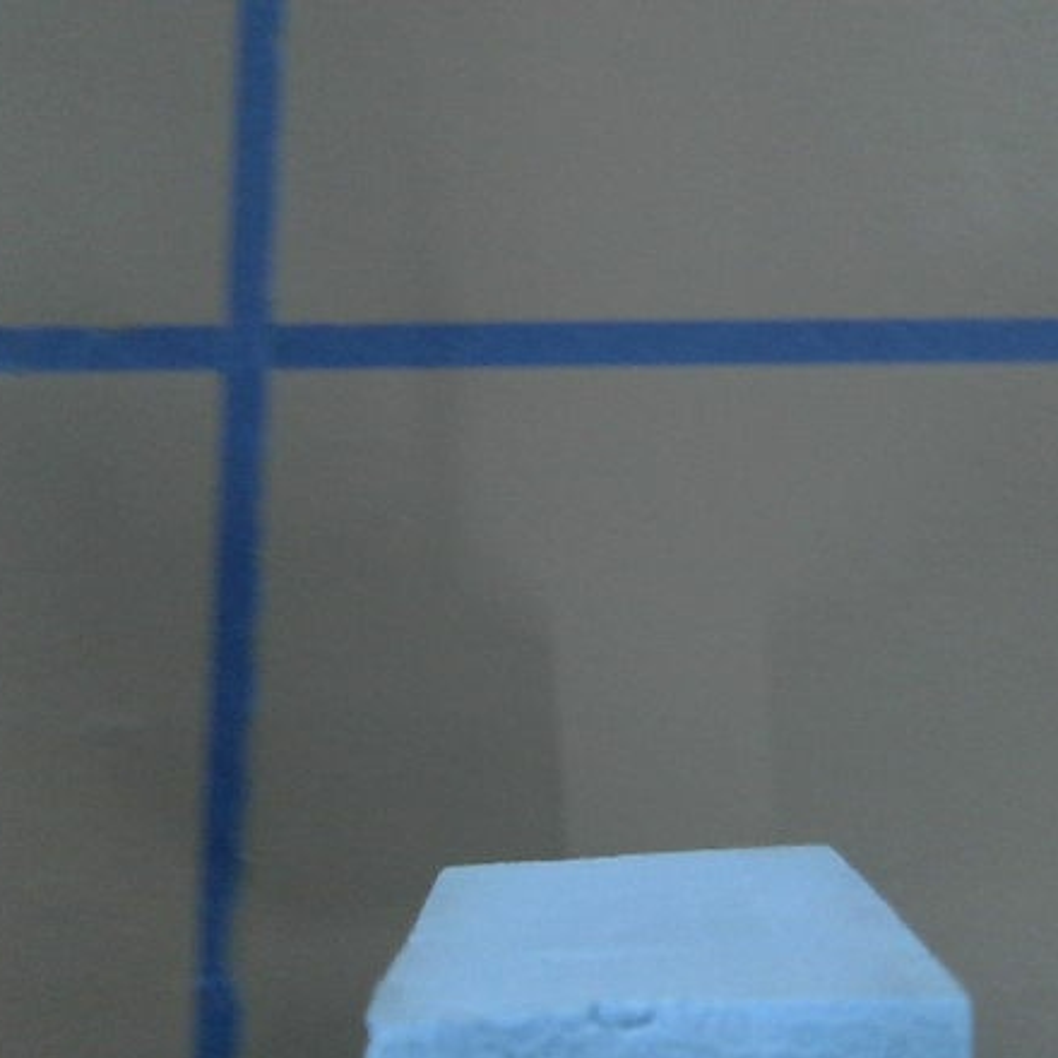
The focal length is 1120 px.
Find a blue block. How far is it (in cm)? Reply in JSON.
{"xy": [710, 999], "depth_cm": 13.4}
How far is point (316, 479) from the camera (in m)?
0.242
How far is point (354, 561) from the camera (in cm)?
24.2
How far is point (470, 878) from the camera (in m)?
0.179
